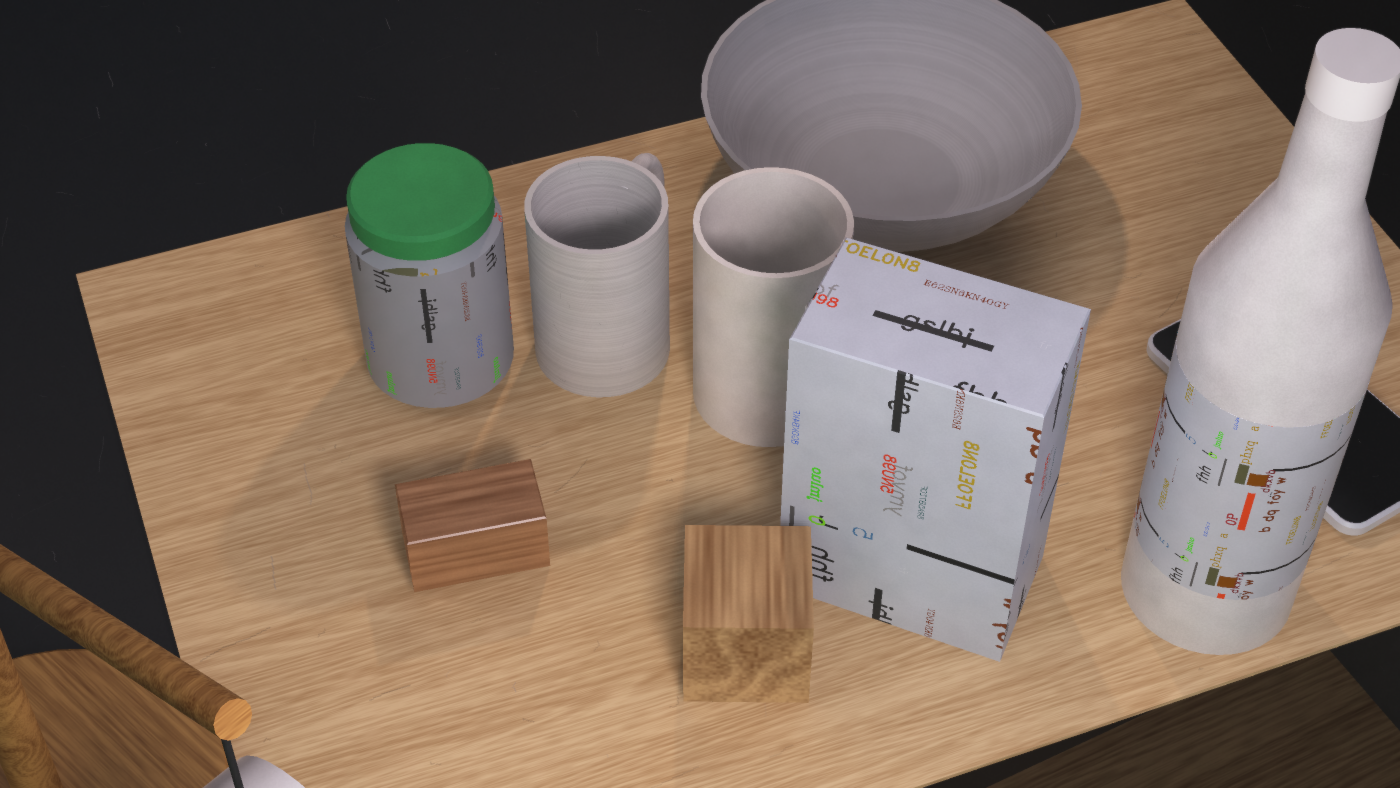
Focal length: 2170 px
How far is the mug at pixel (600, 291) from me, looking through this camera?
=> 0.993 meters
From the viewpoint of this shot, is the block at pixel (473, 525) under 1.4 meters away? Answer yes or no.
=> Yes
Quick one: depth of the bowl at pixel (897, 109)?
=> 1.179 meters
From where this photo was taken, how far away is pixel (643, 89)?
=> 1.205 meters
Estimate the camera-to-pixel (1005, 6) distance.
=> 1.148 meters
